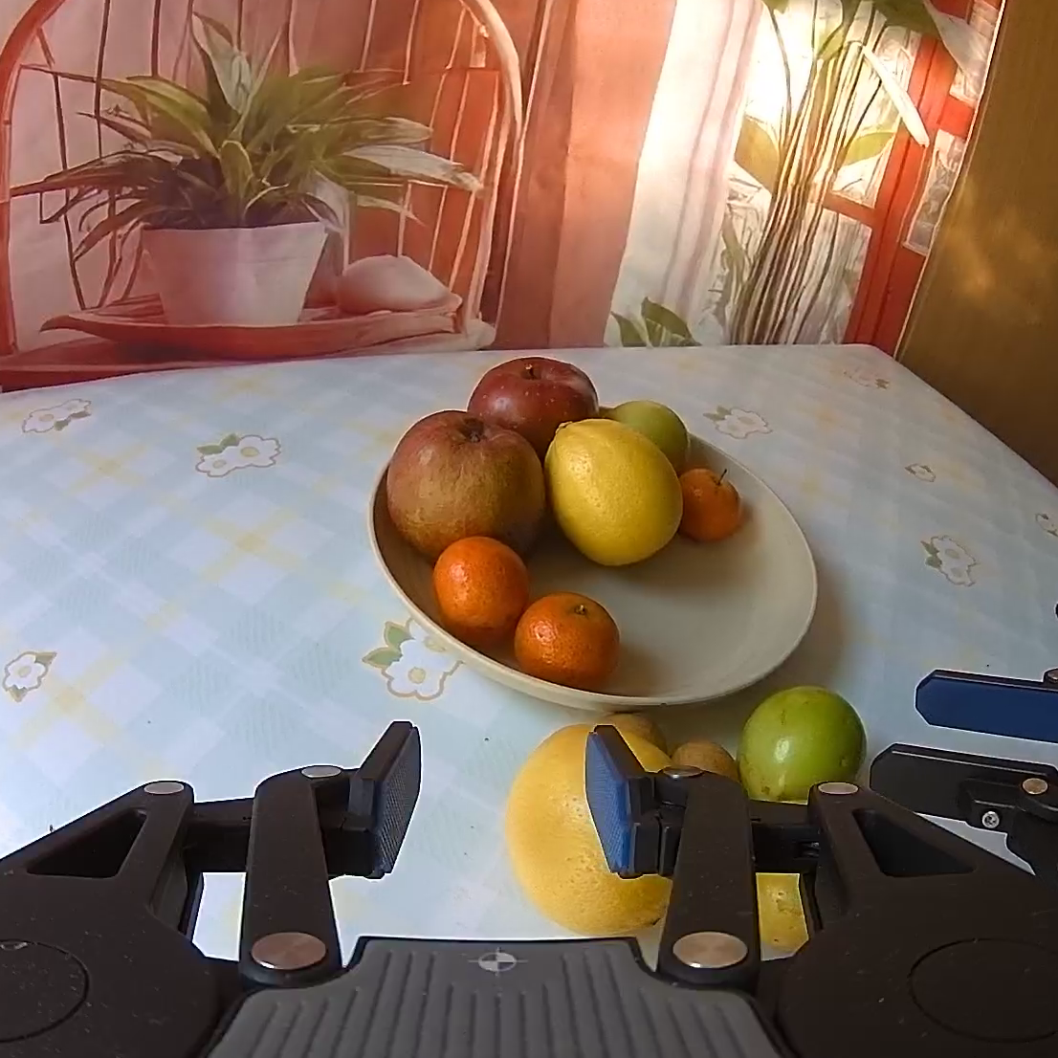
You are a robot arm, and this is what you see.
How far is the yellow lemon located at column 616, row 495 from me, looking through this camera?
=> Approx. 276 mm.
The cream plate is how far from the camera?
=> Approx. 294 mm.
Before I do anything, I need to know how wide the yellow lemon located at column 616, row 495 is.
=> Approx. 53 mm.
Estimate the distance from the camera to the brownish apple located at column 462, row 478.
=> Approx. 267 mm.
